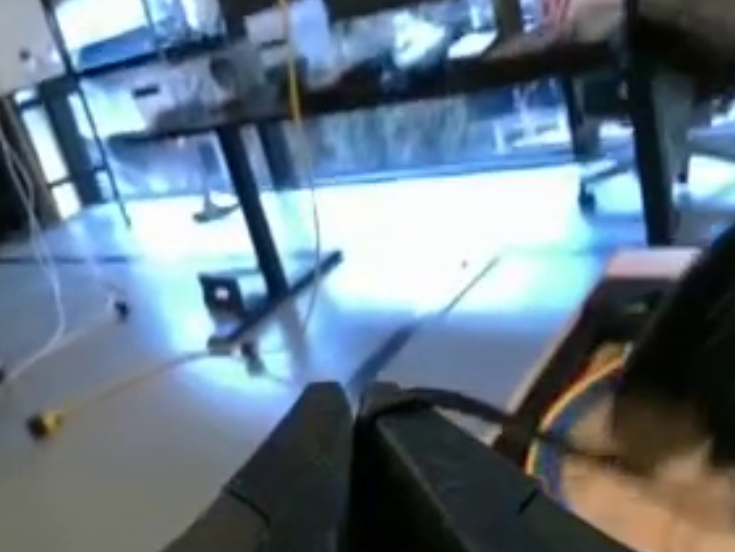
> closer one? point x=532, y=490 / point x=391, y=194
point x=532, y=490
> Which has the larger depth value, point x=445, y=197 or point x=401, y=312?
point x=445, y=197
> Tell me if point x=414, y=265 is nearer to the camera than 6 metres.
yes
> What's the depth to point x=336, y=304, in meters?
3.10 metres
